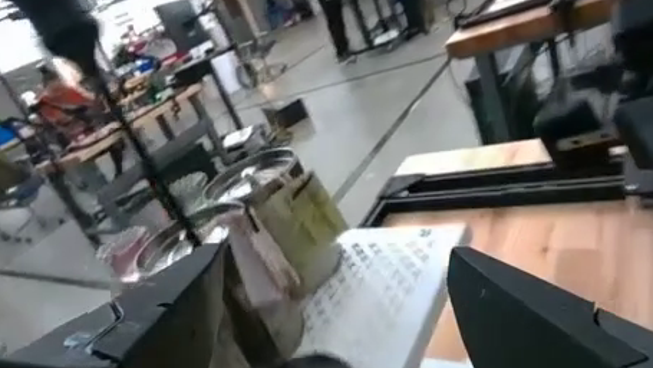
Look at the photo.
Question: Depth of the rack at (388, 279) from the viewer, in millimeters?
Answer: 347

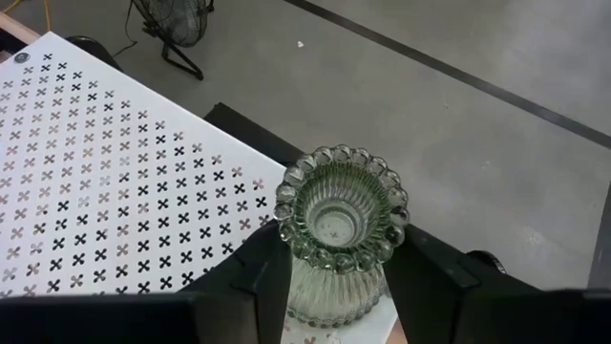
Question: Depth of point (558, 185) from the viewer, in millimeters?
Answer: 1316

